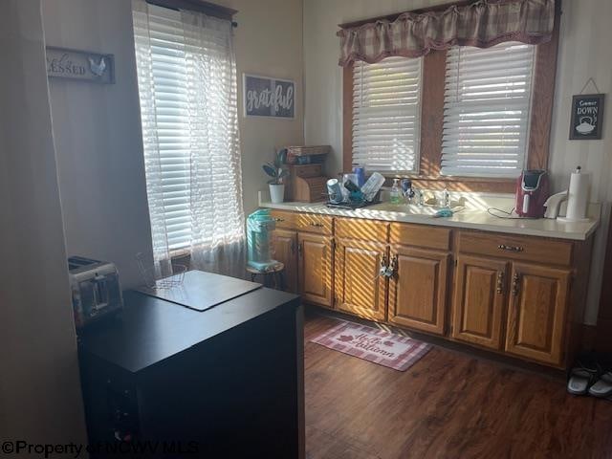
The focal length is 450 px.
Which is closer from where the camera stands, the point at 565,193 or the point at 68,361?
the point at 68,361

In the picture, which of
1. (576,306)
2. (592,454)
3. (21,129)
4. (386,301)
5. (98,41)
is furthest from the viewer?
(386,301)

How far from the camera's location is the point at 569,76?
281 centimetres

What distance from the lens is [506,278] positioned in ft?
8.64

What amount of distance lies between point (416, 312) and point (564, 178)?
1289mm

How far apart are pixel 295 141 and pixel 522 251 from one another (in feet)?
7.16

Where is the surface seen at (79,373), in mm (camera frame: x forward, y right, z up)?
(1330, -670, -426)

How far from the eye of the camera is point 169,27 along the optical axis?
9.46 ft

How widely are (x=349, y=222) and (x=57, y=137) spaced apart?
6.85 feet

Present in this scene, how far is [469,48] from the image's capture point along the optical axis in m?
3.11

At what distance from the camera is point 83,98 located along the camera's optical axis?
1583 mm

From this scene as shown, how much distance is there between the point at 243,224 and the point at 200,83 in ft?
3.60

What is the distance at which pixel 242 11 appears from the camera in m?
3.38

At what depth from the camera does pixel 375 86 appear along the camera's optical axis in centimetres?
361

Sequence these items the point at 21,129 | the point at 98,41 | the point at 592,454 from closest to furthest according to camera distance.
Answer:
the point at 21,129, the point at 98,41, the point at 592,454

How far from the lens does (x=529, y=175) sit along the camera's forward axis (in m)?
2.82

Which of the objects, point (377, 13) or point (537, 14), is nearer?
point (537, 14)

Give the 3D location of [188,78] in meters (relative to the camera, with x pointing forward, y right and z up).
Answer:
(3.00, -0.78, 1.01)

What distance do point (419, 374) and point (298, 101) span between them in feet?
8.21

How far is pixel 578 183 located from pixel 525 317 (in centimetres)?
85

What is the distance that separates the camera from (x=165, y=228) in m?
2.92

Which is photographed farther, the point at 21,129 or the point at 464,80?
the point at 464,80

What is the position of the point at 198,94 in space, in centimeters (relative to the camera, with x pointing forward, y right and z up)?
(306, -73, 92)
